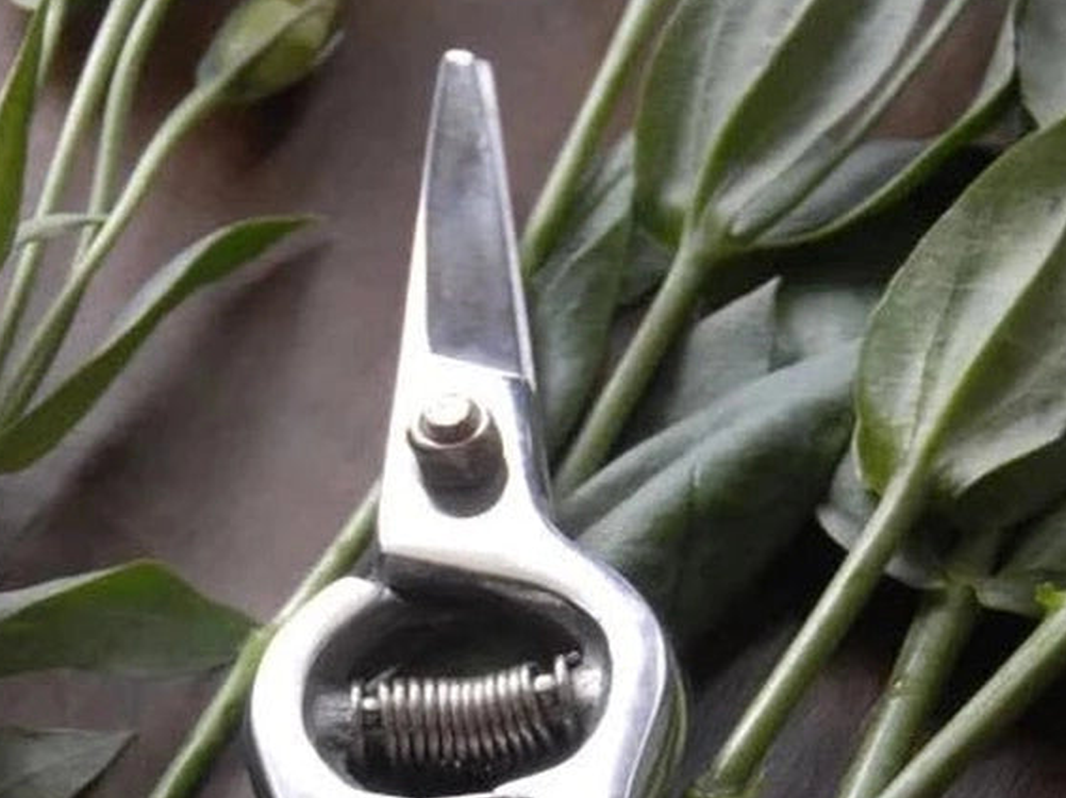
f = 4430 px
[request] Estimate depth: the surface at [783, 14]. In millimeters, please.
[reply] 578 mm
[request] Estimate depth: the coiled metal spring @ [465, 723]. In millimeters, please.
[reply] 512 mm
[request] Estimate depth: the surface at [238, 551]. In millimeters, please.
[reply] 591 mm
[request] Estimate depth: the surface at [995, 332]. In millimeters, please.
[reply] 542 mm
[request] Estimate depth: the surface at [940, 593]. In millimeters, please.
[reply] 549 mm
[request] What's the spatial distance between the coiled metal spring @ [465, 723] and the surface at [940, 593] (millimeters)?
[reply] 73 mm
